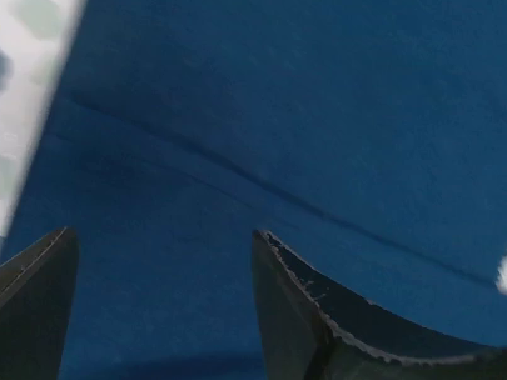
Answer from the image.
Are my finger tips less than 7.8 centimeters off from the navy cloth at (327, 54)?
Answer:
no
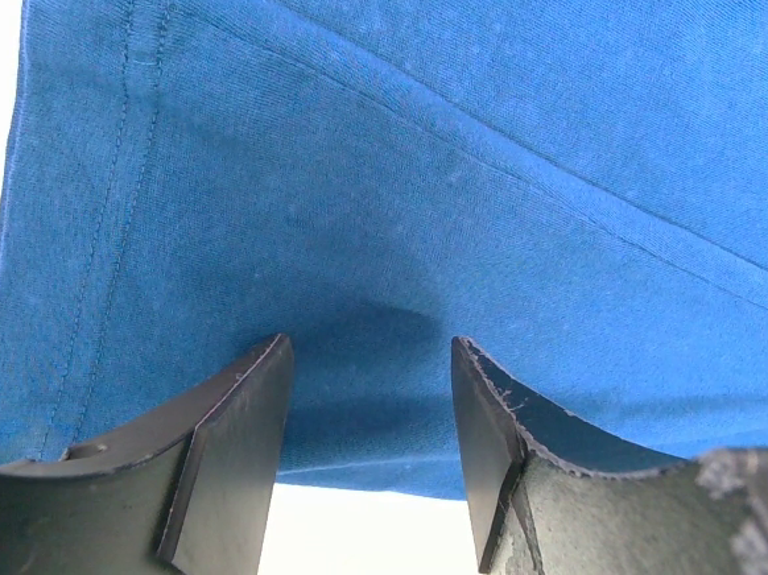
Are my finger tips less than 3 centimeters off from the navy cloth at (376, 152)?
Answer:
no
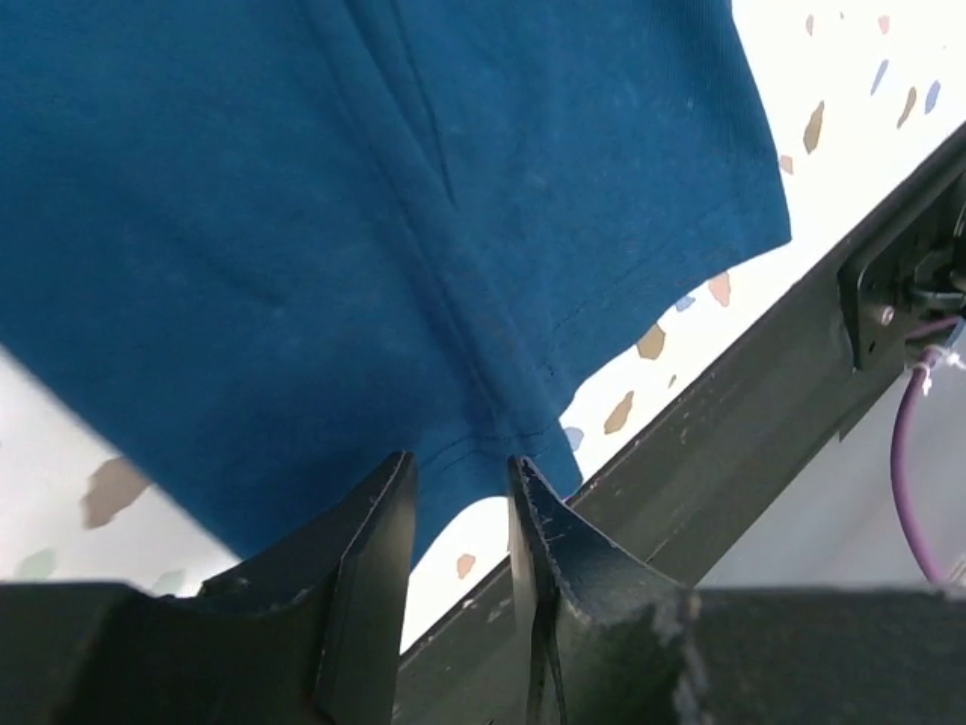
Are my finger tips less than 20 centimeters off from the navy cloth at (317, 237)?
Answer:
yes
